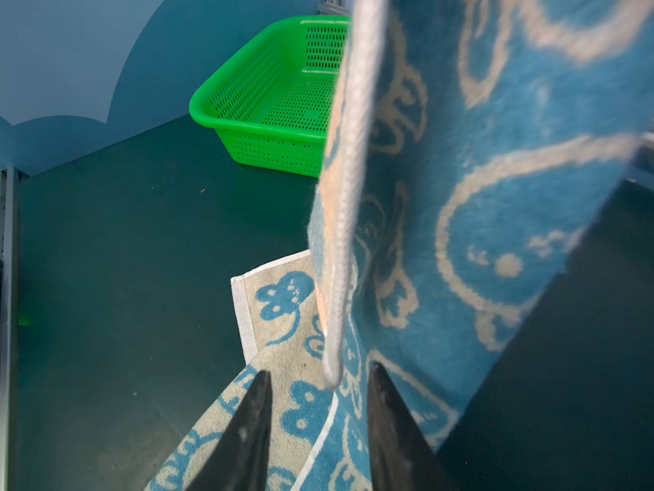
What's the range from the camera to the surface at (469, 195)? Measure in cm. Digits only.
6.9
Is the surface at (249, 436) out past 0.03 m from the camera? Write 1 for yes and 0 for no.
1
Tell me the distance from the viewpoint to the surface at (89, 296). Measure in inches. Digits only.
12.2
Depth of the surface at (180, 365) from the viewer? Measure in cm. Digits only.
26.7
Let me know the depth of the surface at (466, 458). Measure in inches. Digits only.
9.0
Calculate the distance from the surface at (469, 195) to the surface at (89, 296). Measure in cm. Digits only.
40.3
